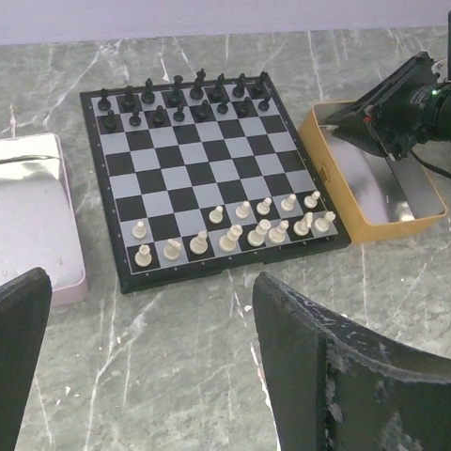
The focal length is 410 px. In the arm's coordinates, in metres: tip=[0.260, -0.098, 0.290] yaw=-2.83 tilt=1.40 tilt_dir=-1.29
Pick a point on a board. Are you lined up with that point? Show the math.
Board: at (196, 163)
Spot straight below the gripper: (122, 387)
Error right in the picture ~ 0.077 m
Error up in the picture ~ 0.265 m
Picture right, in the arm's axes = (cos(yaw), sin(yaw)) = (cos(-2.83), sin(-2.83)) = (-0.952, -0.307)
Picture up, in the arm's axes = (-sin(yaw), cos(yaw)) = (0.307, -0.952)
Move = error right * picture right + error up * picture up = 0.077 * (-0.952, -0.307) + 0.265 * (0.307, -0.952) = (0.008, -0.276) m
Target = tip + move = (0.260, -0.098) + (0.008, -0.276) = (0.268, -0.374) m
Length of the move = sqrt(0.008**2 + (-0.276)**2) = 0.276 m
Lined up (within 0.02 m)? 0.276 >= 0.02, so no
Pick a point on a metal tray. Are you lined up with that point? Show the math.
Metal tray: at (17, 235)
Spot straight below the gripper: (122, 387)
Error right in the picture ~ -0.128 m
Error up in the picture ~ 0.158 m
Picture right, in the arm's axes = (cos(yaw), sin(yaw)) = (cos(-2.83), sin(-2.83)) = (-0.952, -0.307)
Picture up, in the arm's axes = (-sin(yaw), cos(yaw)) = (0.307, -0.952)
Move = error right * picture right + error up * picture up = -0.128 * (-0.952, -0.307) + 0.158 * (0.307, -0.952) = (0.170, -0.111) m
Target = tip + move = (0.260, -0.098) + (0.170, -0.111) = (0.430, -0.209) m
Length of the move = sqrt(0.170**2 + (-0.111)**2) = 0.203 m
Lined up (within 0.02 m)? 0.203 >= 0.02, so no
